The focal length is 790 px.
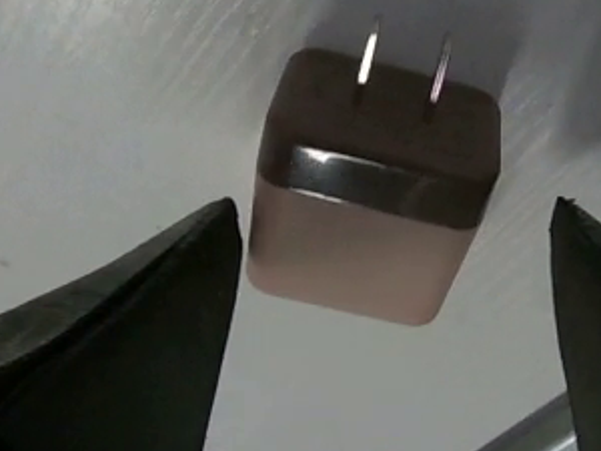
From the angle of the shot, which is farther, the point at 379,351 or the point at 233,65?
the point at 379,351

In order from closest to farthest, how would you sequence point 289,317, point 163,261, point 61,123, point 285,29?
point 163,261 < point 285,29 < point 61,123 < point 289,317

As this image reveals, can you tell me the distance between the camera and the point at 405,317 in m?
0.158

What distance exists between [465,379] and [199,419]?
0.096 m

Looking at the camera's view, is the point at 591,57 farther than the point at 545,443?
No

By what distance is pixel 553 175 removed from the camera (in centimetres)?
15.7

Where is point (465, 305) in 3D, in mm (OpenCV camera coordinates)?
(40, 19, 190)

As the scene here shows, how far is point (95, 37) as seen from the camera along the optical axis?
0.513 ft

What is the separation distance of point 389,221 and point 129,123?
0.064 metres

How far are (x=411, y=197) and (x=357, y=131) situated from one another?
1.4 centimetres

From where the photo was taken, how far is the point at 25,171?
0.186 meters

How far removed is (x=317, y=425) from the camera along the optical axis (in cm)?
23.6

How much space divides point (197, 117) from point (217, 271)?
3.8 centimetres

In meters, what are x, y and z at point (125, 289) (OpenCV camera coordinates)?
(-0.022, 0.008, 0.107)

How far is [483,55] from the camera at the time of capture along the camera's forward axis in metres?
0.141

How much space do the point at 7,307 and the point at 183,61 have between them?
10.0cm

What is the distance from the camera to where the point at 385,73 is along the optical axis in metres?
0.143

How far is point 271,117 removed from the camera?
0.443 feet

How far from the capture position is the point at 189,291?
0.127 m

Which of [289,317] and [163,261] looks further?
[289,317]

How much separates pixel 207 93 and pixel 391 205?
4.9 cm

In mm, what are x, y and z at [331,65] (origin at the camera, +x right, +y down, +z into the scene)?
(6, -29, 142)

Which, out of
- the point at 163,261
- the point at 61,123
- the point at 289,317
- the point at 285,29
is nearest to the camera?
the point at 163,261
